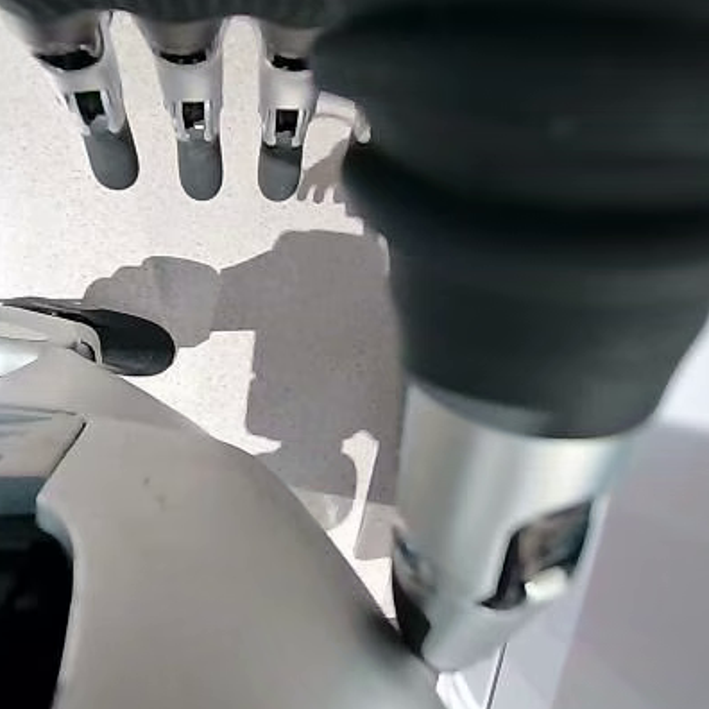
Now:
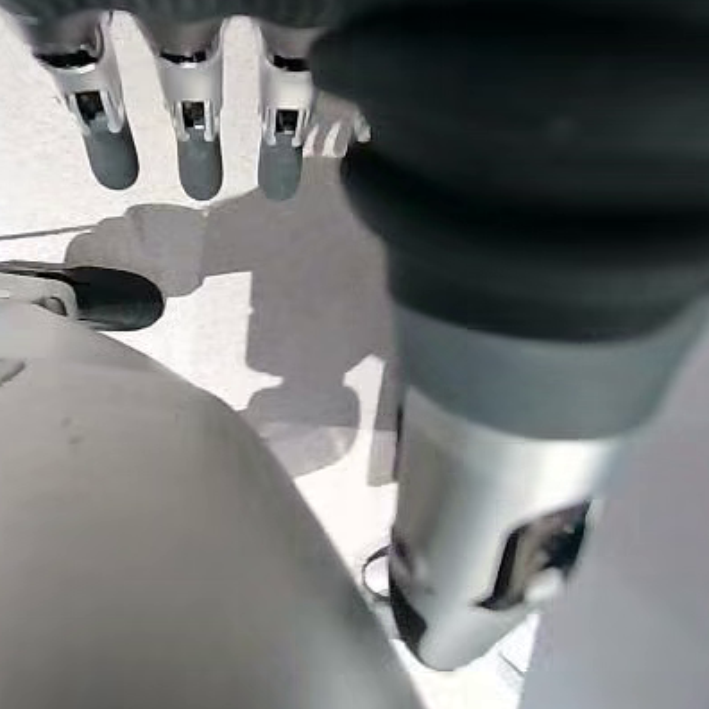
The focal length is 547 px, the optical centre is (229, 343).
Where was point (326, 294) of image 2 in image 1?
[332, 361]
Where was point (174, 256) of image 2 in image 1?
[189, 309]
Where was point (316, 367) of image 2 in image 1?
[315, 432]
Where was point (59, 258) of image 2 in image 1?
[78, 299]
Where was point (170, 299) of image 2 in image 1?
[182, 349]
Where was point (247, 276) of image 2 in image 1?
[254, 334]
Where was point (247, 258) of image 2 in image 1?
[260, 318]
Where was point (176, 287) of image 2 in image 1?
[189, 338]
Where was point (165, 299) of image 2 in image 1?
[177, 349]
